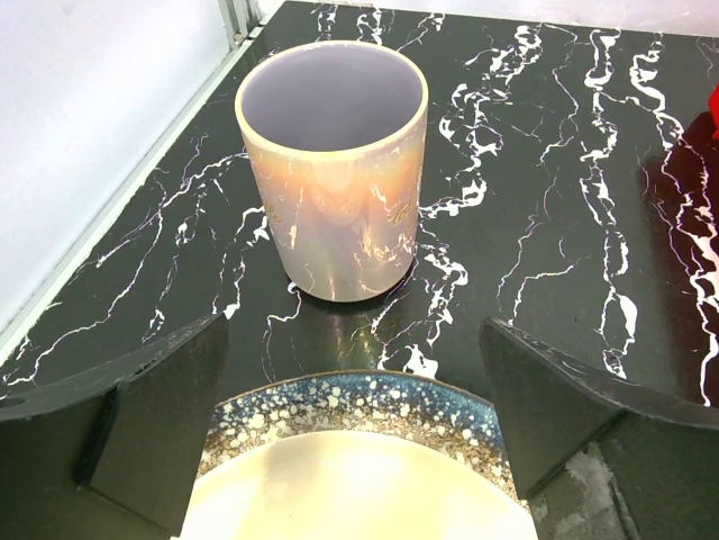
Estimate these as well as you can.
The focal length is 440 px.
Input: Give me the range from the camera to the surface at (93,259).
Output: Approximately 0.293 m.
Input: What's farther from the viewpoint: the surface at (34,351) or the surface at (221,90)?
Output: The surface at (221,90).
Input: Is the surface at (465,29) or the surface at (217,502) the nearer one?
Output: The surface at (217,502).
Input: How far into the scene is the surface at (604,395), counting from the camera?
Output: Approximately 0.083 m.
